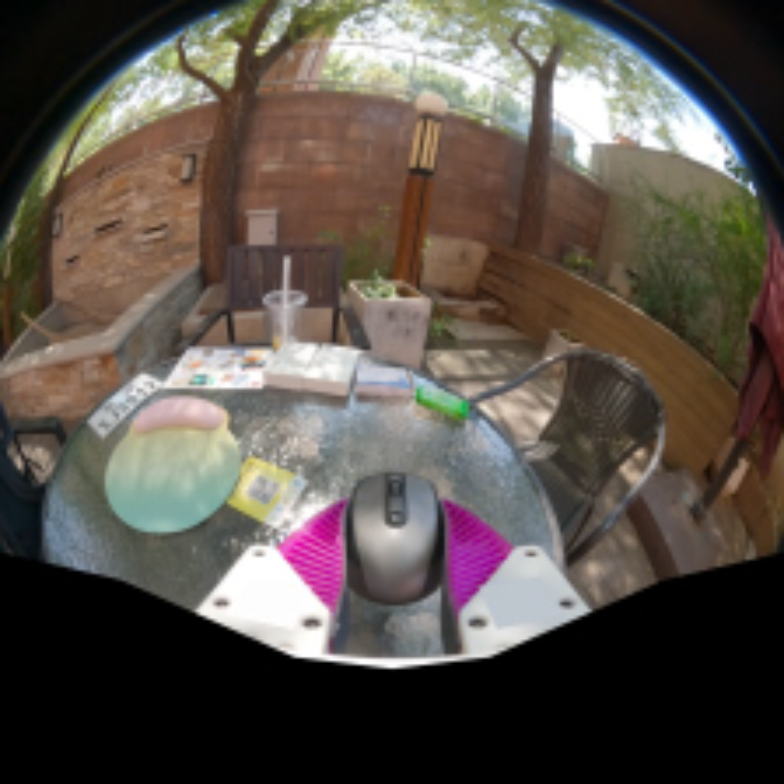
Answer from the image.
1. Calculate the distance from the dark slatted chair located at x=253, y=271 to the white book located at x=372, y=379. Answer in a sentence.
Taking depth into account, the dark slatted chair located at x=253, y=271 and the white book located at x=372, y=379 are 88.8 cm apart.
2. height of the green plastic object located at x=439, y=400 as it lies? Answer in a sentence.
The green plastic object located at x=439, y=400 rises 2.2 cm from the table.
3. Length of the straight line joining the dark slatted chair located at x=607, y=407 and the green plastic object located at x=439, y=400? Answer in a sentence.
Taking depth into account, the dark slatted chair located at x=607, y=407 and the green plastic object located at x=439, y=400 are 66.9 cm apart.
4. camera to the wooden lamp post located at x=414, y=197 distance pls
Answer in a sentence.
The scene depth at the wooden lamp post located at x=414, y=197 is 189.9 cm.
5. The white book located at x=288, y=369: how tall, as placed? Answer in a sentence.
The white book located at x=288, y=369 rises 3.4 cm from the table.
